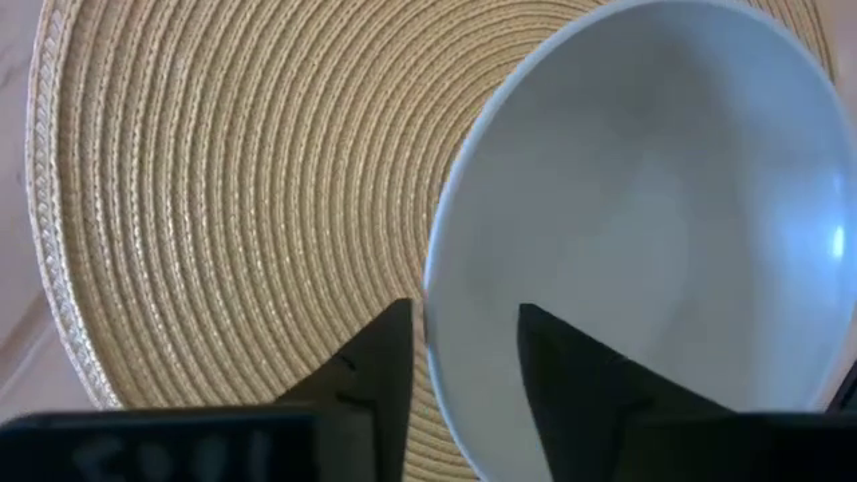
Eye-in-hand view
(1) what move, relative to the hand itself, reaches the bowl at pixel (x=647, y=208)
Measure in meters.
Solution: 0.088 m right, 0.004 m up, 0.095 m forward
